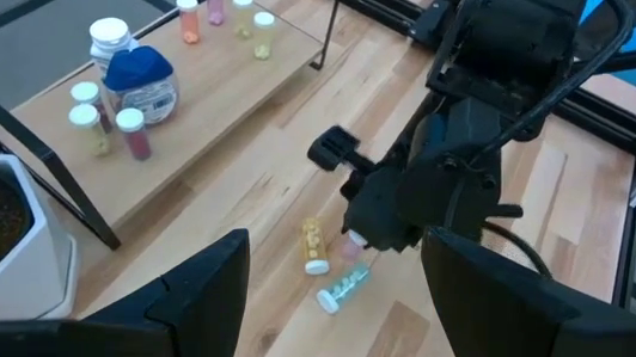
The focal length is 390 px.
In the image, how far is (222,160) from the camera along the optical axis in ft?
1.657

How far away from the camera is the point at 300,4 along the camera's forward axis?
713 millimetres

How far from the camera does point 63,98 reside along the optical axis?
0.454m

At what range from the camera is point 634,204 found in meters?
0.587

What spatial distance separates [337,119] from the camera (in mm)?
578

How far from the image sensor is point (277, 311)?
417 millimetres

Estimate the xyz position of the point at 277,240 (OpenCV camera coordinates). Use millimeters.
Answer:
(-48, 74, 460)

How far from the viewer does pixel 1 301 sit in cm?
27.6

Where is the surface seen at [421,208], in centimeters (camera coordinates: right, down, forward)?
(6.7, 1.9, 25.5)

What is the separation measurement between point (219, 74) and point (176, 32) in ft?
0.339

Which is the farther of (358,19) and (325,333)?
(358,19)

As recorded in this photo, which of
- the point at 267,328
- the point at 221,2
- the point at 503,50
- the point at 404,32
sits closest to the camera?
the point at 503,50

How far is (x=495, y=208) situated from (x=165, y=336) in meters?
0.225

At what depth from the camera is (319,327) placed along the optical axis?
0.416 m

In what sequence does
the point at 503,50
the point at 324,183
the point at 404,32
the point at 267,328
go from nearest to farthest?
the point at 503,50
the point at 267,328
the point at 324,183
the point at 404,32

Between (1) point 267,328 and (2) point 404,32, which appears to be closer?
(1) point 267,328

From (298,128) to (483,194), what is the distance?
355 millimetres

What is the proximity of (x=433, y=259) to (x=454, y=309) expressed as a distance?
0.014 m

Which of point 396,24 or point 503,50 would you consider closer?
point 503,50

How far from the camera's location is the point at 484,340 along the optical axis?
0.077 meters

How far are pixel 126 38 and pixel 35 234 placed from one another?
24.2 cm

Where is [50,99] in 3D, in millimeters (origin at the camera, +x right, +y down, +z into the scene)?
(-324, -96, 451)

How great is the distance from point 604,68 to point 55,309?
2.492 ft
